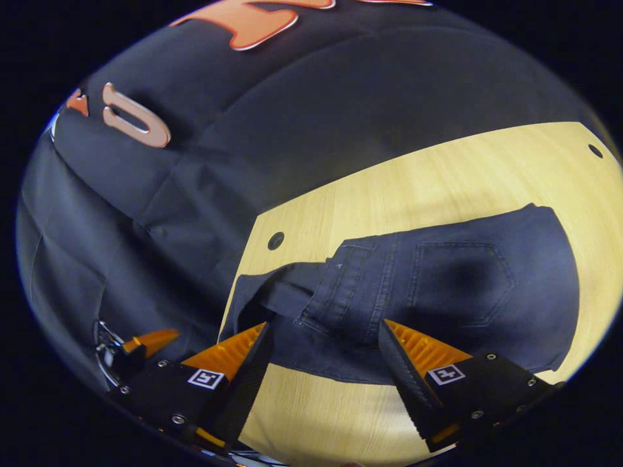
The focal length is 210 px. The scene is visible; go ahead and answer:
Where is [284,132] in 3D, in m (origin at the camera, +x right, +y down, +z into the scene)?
(-0.055, -0.228, 0.366)

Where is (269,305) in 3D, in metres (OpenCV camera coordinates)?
(-0.059, 0.113, 0.269)

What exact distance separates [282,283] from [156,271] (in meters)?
0.55

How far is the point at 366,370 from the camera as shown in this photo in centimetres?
16.4

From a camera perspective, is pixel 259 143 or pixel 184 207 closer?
pixel 259 143

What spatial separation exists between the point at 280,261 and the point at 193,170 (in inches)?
14.22

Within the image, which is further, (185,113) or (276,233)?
(276,233)

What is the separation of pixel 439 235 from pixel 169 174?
63.6 cm

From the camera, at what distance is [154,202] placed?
49.8 cm

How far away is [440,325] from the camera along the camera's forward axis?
0.493 feet

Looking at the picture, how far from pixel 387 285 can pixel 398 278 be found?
0.01 m

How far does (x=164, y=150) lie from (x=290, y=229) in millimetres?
418

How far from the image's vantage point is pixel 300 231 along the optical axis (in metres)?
0.46

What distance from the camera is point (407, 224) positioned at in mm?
293

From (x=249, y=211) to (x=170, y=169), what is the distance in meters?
0.29

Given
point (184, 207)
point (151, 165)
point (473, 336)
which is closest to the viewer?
point (473, 336)

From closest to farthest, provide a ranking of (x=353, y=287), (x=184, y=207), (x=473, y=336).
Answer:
(x=473, y=336) < (x=353, y=287) < (x=184, y=207)

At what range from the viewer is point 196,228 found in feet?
2.00

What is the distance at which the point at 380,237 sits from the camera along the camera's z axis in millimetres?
257

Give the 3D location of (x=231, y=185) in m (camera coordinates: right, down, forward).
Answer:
(-0.220, -0.151, 0.526)

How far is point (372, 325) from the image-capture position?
18.4 centimetres

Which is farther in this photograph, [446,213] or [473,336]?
[446,213]

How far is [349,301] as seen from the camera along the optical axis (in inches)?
8.39
